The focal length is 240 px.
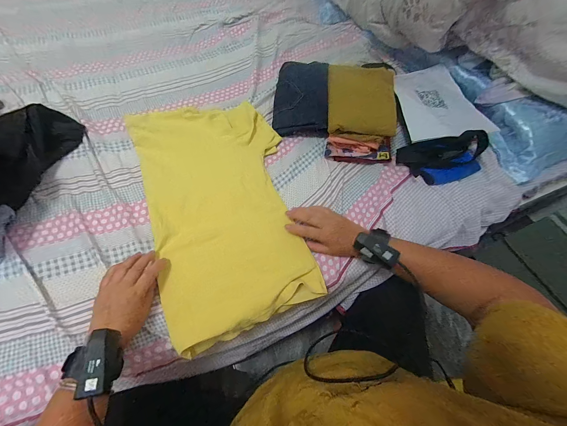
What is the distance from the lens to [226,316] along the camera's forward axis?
1.332 ft

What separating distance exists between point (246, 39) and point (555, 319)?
97.4 cm

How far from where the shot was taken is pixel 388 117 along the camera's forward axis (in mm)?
553

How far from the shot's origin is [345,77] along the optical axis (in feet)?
1.926

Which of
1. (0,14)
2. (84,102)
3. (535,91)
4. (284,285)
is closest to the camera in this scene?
(284,285)

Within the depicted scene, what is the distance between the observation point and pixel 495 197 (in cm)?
52.7

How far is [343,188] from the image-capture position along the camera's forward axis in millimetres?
540

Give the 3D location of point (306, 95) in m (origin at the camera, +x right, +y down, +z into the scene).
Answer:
(0.060, -0.301, 0.625)

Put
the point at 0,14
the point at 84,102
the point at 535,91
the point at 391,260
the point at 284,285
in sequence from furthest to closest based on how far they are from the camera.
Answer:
the point at 0,14 > the point at 84,102 > the point at 535,91 > the point at 284,285 > the point at 391,260

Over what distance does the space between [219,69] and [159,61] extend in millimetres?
188

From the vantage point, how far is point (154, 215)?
0.465 m

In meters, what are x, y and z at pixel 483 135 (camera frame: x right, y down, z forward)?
(0.423, -0.163, 0.513)

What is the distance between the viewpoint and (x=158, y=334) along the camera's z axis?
392mm

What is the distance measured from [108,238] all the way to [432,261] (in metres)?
0.569

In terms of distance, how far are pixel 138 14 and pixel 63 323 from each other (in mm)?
1031

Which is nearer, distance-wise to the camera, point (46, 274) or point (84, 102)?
point (46, 274)

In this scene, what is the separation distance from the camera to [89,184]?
0.514 m

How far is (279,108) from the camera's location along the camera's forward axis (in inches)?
24.69

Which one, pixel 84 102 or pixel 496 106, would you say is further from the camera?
pixel 84 102

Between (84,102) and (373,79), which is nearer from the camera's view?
(373,79)

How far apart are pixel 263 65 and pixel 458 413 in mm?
860

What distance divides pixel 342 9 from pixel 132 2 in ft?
2.570

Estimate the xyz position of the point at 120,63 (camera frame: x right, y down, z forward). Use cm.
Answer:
(-49.0, -44.8, 73.1)
